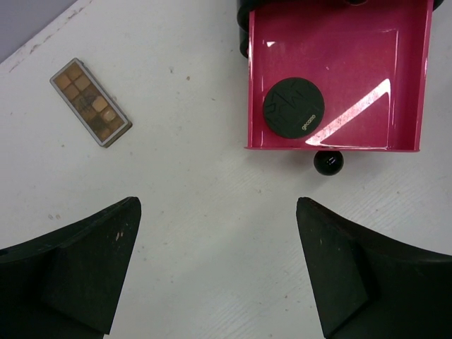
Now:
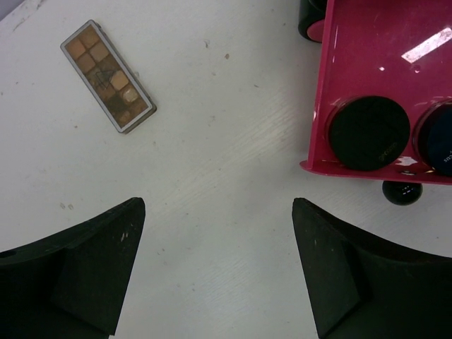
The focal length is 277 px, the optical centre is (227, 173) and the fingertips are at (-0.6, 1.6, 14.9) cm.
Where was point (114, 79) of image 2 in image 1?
[95, 103]
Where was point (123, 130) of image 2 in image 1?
[104, 144]
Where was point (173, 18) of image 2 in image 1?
[143, 52]
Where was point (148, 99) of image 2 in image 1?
[125, 117]
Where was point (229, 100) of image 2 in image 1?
[192, 113]
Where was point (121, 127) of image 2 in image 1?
[102, 141]
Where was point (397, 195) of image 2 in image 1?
[325, 167]
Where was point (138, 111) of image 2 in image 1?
[116, 127]
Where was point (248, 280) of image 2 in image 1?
[221, 267]
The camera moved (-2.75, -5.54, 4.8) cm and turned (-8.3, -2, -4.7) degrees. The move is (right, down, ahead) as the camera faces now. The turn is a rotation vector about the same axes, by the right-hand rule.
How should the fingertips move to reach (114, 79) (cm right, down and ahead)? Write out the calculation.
Match in image 1: (95, 103)
Lens distortion: small
Without the rotation = (95, 103) rotated by (8.3, 2, 4.7) degrees = (108, 49)
Parallax in y = 49 − 79 = -30 px
Pixels from centre = 49 − 173 = -124 px
Depth = (focal length × move down − pixels from centre × move ahead) / parallax = (277 × (-5.54) − (-124) × 4.8) / (-30) = (-1534.58 − (-595.2)) / (-30) = -939.38 / (-30) = 31.3 cm
Right of the camera ≈ -13.0 cm
Down from the camera ≈ -10.7 cm
From the fingertips = (right, down, depth) − fingertips = (-13.0, -10.7, 31.3) − (-0.6, 1.6, 14.9) = (-12.4, -12.3, 16.4) cm
Between the fingers? no
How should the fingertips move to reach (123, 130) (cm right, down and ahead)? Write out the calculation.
Match in image 1: (104, 144)
Lens distortion: small
Without the rotation = (104, 144) rotated by (8.3, 2, 4.7) degrees = (117, 93)
Parallax in y = 93 − 130 = -37 px
Pixels from centre = 93 − 173 = -80 px
Depth = (focal length × move down − pixels from centre × move ahead) / parallax = (277 × (-5.54) − (-80) × 4.8) / (-37) = (-1534.58 − (-384)) / (-37) = -1150.58 / (-37) = 31.1 cm
Right of the camera = (x − centre x) × depth / focal length = (123 − 227) × 31.1 / 277 = -11.7 cm
Down from the camera = (y − centre y) × depth / focal length = (130 − 173) × 31.1 / 277 = -4.8 cm
From the fingertips = (right, down, depth) − fingertips = (-11.7, -4.8, 31.1) − (-0.6, 1.6, 14.9) = (-11.1, -6.4, 16.2) cm
Between the fingers? no
